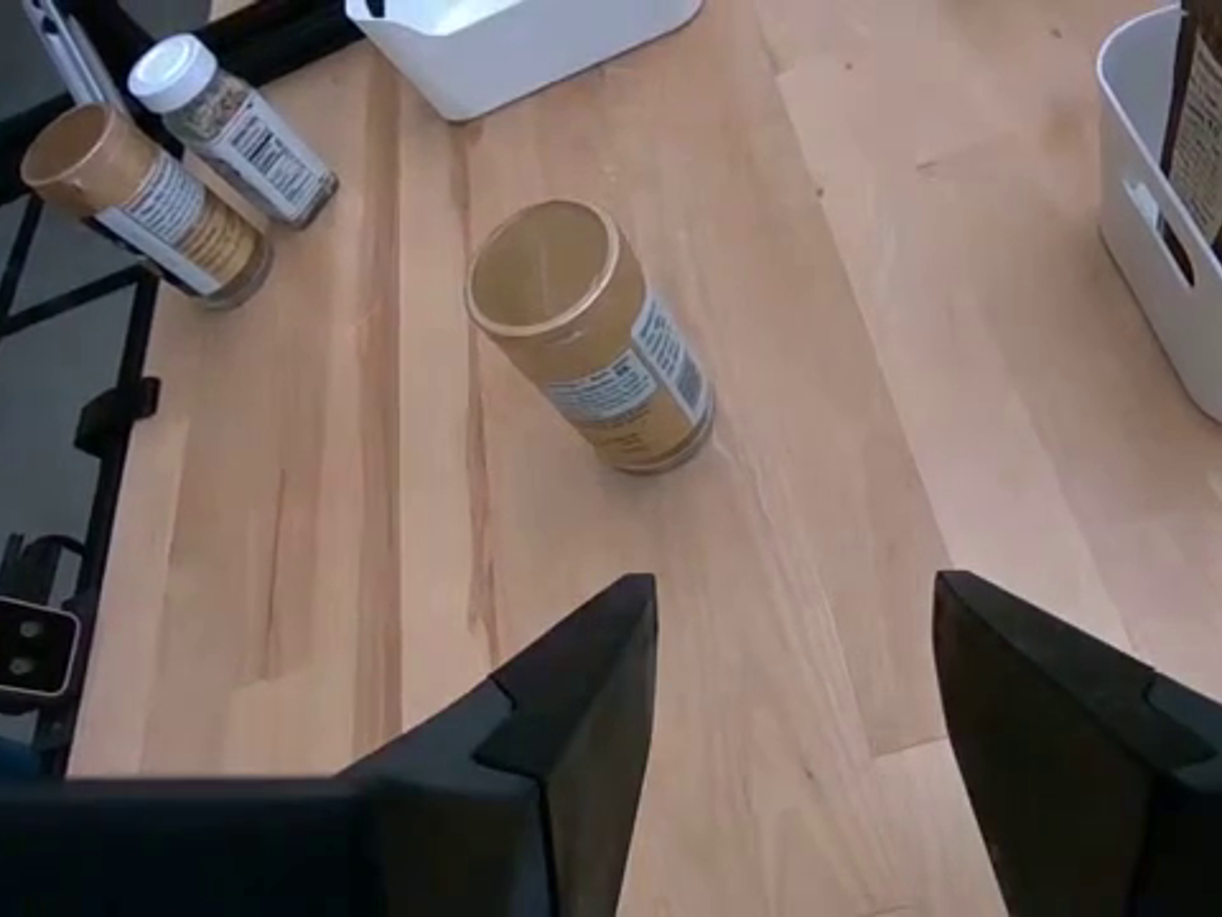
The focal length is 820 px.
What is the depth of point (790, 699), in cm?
29.9
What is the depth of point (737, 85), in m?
0.451
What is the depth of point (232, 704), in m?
0.373
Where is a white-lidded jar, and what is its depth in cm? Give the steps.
Location: (212, 105)
Edge pixels: (207, 161), (262, 98)
Size in pixels = √((262 − 207)² + (161 − 98)²) = 84 px
True size ≈ 4.8 cm
Distance = focal length × true size ÷ size in pixels = 820 × 4.8 ÷ 84 = 46.9 cm
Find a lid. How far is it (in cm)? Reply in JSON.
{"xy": [171, 72], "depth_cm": 43.0}
